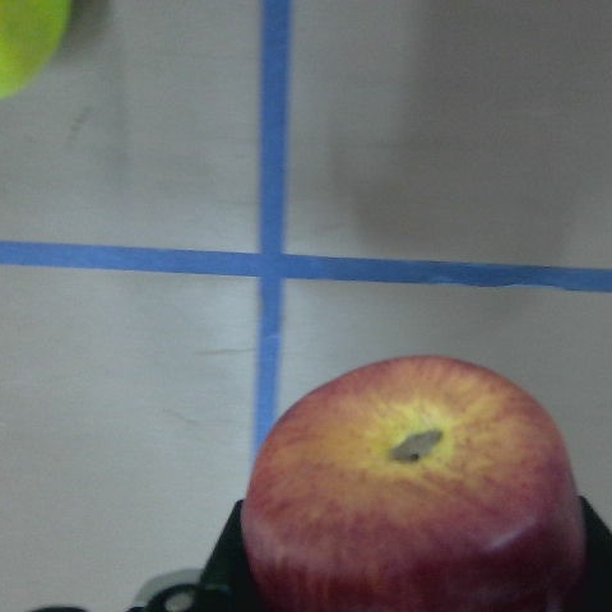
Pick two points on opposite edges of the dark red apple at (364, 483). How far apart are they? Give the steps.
Real size ~ 7.4 cm
Edge pixels: (250, 483), (574, 483)
Size in pixels = 574 - 250 = 324 px
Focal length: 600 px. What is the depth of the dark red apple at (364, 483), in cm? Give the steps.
Depth = focal length * real size / size in pixels = 600 * 7.4 / 324 = 13.7 cm
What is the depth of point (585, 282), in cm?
24.2
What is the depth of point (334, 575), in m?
0.12
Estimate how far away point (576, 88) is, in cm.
20.6
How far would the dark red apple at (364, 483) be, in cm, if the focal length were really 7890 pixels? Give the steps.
Depth = focal length * real size / size in pixels = 7890 * 7.4 / 324 = 180.2 cm
